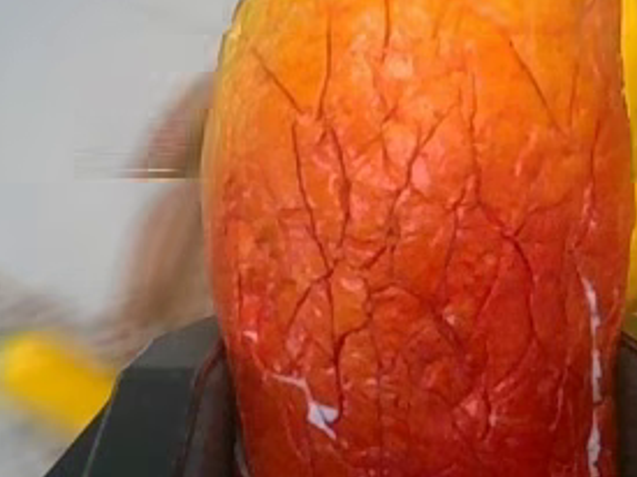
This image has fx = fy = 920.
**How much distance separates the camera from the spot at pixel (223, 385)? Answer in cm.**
8.0 centimetres

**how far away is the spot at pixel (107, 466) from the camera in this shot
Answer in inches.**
2.7 inches

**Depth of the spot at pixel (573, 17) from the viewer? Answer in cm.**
8.3 centimetres

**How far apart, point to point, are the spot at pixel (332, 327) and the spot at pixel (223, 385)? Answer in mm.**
13 millimetres

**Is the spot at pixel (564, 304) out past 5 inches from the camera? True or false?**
False

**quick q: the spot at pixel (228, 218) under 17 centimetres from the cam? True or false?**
True

